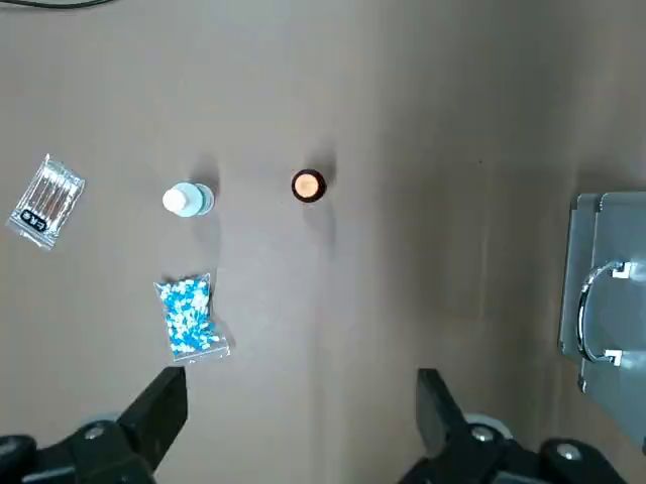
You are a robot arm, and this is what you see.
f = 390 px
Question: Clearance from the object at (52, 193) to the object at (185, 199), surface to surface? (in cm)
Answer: 17.8

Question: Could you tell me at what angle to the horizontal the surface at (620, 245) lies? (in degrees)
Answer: 82

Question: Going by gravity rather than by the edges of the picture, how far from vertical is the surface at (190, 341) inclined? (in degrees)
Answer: 85

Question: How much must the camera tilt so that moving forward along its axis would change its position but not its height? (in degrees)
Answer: 83

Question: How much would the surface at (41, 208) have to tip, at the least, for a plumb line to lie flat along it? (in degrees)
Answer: 90

